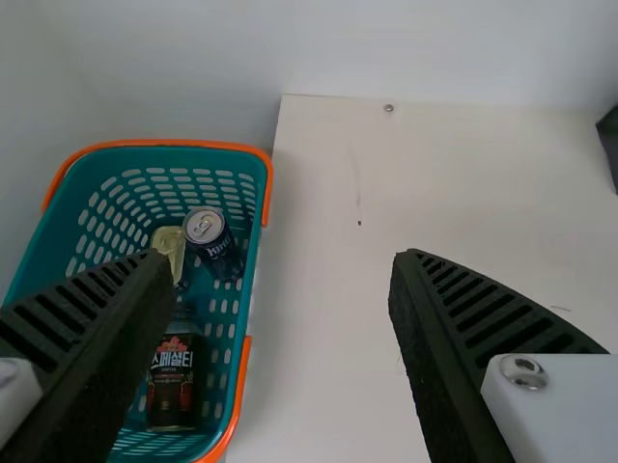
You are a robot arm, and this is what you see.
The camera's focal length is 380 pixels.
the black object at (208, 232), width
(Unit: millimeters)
52 millimetres
